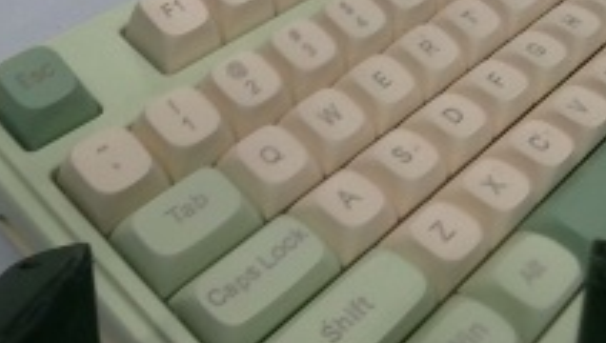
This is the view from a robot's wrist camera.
The distance from the camera to the keyboard @ column 384, row 184 is 0.138 metres.
The spot at column 247, row 327 lies at a distance from the keyboard @ column 384, row 184 of about 0.046 metres.
The spot at column 587, row 304 appears at a camera distance of 0.091 metres.
A string stretched from the spot at column 204, row 255 to the spot at column 235, row 255 would measure 0.006 metres.
From the viewpoint of this photo, the spot at column 373, row 272 is 0.124 metres away.
Seen from the camera, the spot at column 235, row 255 lies at a depth of 0.123 metres.
